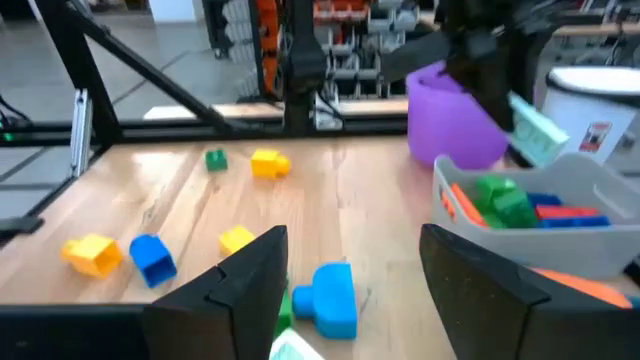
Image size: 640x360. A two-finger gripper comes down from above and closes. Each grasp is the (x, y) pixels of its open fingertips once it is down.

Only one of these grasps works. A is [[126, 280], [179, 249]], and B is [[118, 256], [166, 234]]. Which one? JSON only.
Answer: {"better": "A", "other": "slips"}

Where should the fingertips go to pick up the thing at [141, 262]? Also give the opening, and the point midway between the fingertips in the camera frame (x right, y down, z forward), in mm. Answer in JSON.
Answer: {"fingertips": [[128, 275], [177, 250]], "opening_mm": 54, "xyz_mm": [-188, 92, 361]}

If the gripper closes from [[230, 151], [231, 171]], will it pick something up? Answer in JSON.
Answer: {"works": false, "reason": "slips"}

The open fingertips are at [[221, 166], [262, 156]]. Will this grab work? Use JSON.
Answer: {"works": false, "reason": "finger_hits_object"}

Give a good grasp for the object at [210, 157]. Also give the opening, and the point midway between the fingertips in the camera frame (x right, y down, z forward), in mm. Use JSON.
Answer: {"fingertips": [[201, 165], [233, 161]], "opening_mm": 51, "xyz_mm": [-173, -29, 538]}

